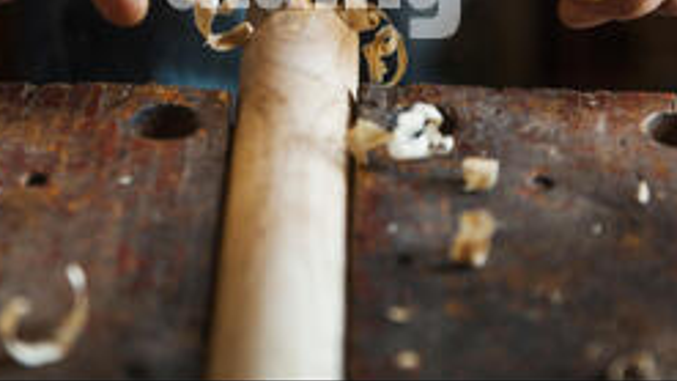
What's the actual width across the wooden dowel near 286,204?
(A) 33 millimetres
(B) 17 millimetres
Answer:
(A)
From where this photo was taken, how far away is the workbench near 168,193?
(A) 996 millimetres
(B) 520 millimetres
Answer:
(B)
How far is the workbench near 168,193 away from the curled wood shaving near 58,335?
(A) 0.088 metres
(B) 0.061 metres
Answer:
(B)
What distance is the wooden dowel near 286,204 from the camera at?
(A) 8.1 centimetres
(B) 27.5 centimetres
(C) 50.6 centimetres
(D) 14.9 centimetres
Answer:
(C)
